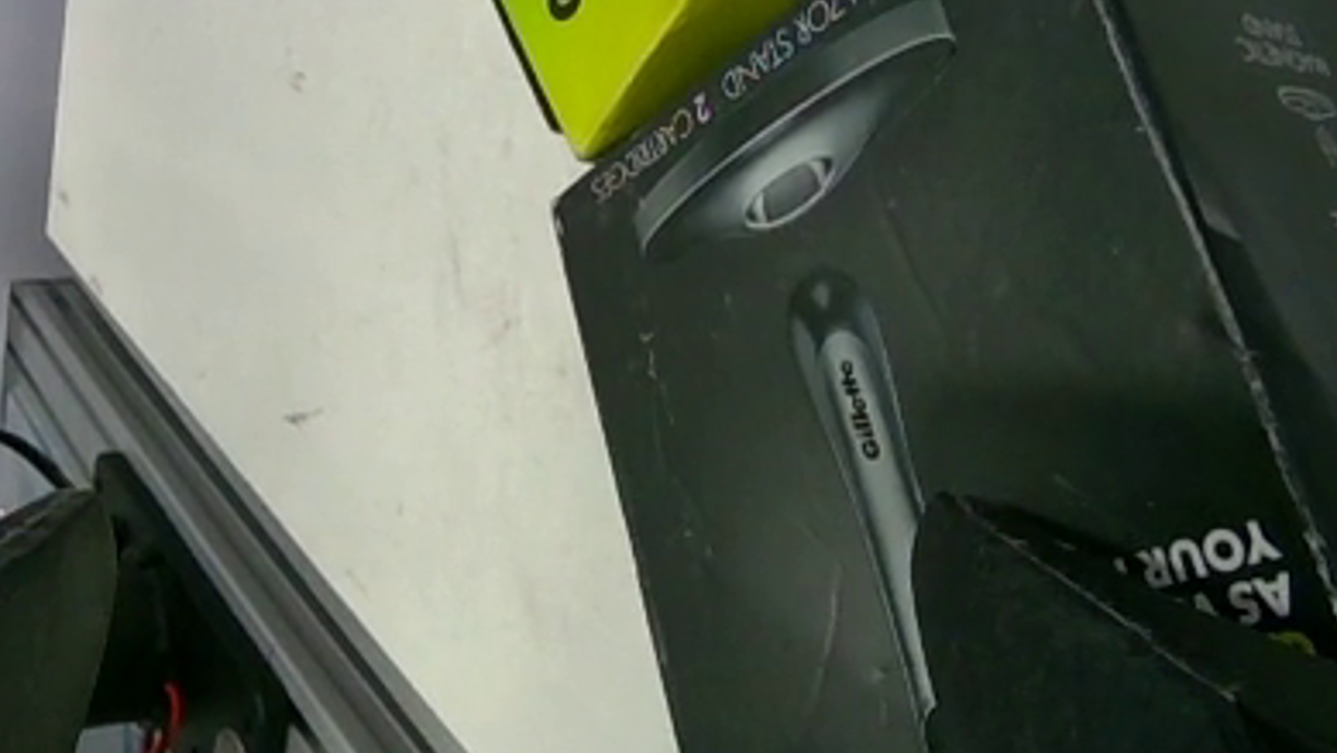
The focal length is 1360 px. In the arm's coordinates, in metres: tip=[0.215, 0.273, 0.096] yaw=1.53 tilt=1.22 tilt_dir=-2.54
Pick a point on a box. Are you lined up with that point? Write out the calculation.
Box: pixel (1053, 225)
Spot straight below the gripper: (775, 479)
Gap right in the image ≈ 0.041 m
Gap up in the image ≈ 0.031 m
Image right, in the arm's axes = (cos(yaw), sin(yaw)) = (cos(1.53), sin(1.53)) = (0.041, 0.999)
Image up, in the arm's axes = (-sin(yaw), cos(yaw)) = (-0.999, 0.041)
Move = gap right · image right + gap up · image up = 0.041 · (0.041, 0.999) + 0.031 · (-0.999, 0.041) = (-0.029, 0.042) m
Target = tip + move = (0.215, 0.273) + (-0.029, 0.042) = (0.186, 0.315) m
Distance to move = √((-0.029)² + 0.042²) = 0.051 m
Lined up (within 0.02 m)? 0.051 ≥ 0.02, so no
